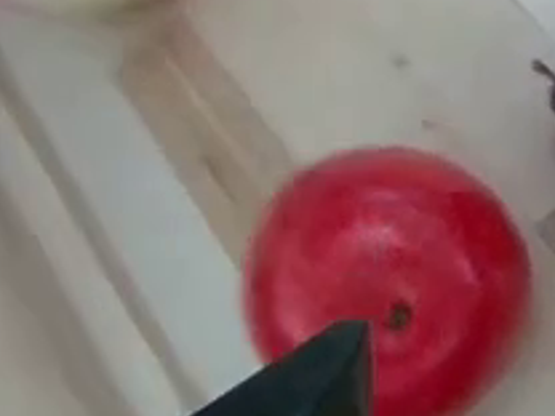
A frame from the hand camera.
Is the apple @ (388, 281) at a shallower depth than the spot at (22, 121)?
yes
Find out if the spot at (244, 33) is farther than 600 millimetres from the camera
no
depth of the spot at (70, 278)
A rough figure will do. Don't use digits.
three hundred fifty-one millimetres
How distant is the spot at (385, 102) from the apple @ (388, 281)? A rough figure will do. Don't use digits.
ninety-eight millimetres
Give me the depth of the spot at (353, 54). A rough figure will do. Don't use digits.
three hundred seven millimetres
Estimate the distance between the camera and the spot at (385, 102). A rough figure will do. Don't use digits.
two hundred ninety-nine millimetres
